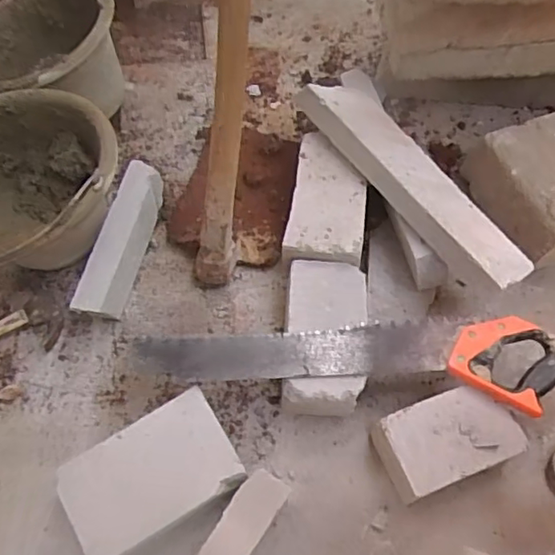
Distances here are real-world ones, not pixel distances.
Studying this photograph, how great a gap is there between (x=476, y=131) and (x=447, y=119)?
0.176 ft

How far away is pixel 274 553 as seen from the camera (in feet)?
2.327

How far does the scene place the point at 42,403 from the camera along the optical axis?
77.5cm

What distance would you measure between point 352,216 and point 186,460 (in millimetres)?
380

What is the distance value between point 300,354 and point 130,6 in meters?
0.816

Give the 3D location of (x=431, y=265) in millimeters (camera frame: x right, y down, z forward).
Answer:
(206, -17, 789)

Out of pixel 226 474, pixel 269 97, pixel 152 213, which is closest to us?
pixel 226 474

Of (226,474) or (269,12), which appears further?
(269,12)

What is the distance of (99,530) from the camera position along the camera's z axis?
0.651 m

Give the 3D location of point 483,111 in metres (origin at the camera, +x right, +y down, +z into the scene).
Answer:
(0.353, -0.286, 1.002)

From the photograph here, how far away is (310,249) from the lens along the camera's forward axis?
786mm

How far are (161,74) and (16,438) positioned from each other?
660 mm

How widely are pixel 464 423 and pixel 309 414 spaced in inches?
7.74

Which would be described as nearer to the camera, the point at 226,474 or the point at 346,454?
the point at 226,474

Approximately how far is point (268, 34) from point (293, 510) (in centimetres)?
83.8

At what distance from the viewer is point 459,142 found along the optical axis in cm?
98.9

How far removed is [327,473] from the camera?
0.749 metres

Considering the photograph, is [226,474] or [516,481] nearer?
[226,474]

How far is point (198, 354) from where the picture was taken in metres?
0.728

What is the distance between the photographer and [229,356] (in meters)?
0.728

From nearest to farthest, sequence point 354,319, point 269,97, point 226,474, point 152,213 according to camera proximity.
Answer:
1. point 226,474
2. point 354,319
3. point 152,213
4. point 269,97

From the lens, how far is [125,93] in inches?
40.13

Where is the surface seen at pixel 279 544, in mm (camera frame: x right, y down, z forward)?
(2, 323, 714)
